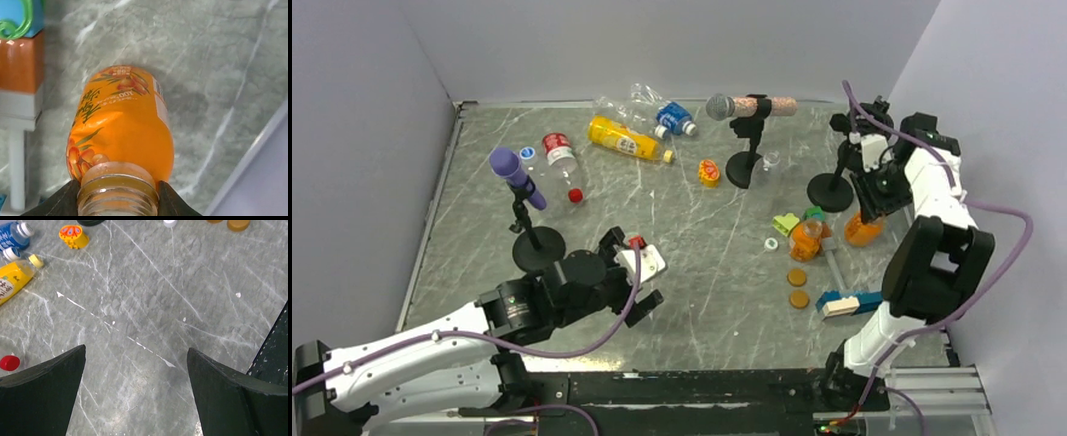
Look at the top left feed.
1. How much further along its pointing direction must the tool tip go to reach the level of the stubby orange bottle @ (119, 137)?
1.5 centimetres
